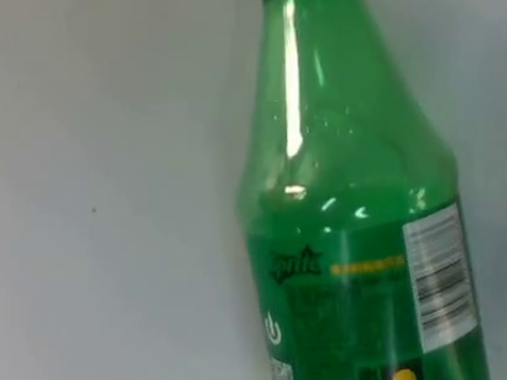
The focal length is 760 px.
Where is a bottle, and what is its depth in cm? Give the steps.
Position in the image: (348, 199)
Edges: (247, 238), (459, 204)
Apparent span = sqrt((459 - 247)^2 + (238 - 204)^2) = 215 px
Physical span: about 5.7 cm
Depth = focal length * physical span / apparent span = 760 * 5.7 / 215 = 20.1 cm
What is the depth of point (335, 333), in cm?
18.8
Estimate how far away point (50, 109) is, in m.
0.223
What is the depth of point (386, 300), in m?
0.186
